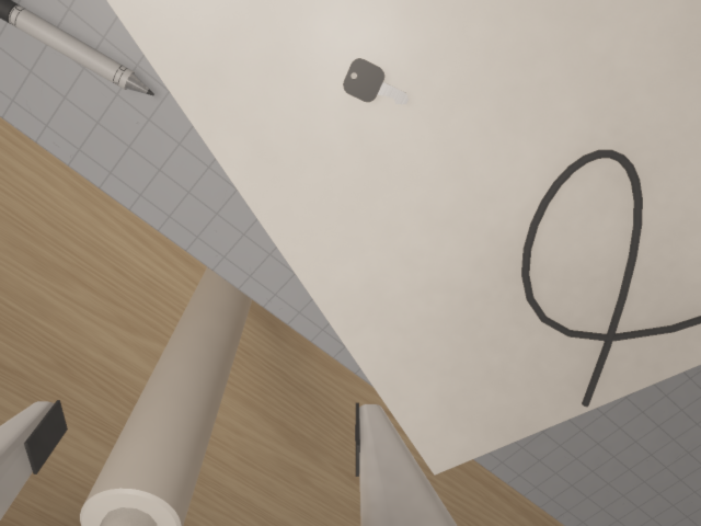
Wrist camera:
The key @ (370,83) from the marker @ (70,46), distance?
Answer: 18.1 centimetres
If I'm looking through this camera, how far away is the marker @ (70,46)?
Answer: 31.8 centimetres
I want to know how far the key @ (370,83) is from the camera.
Answer: 33.6 centimetres
Could you figure out which of the spot at pixel (145,515) and the spot at pixel (539,66) is farther away?
Answer: the spot at pixel (145,515)
Less than 98 centimetres between the lens and the spot at pixel (52,494)?
Answer: nope
Which is nearer to us in this shot, the spot at pixel (452,81) or the spot at pixel (161,454)?
Answer: the spot at pixel (452,81)
The spot at pixel (254,9): more than 20 centimetres from the lens or not?
Answer: yep
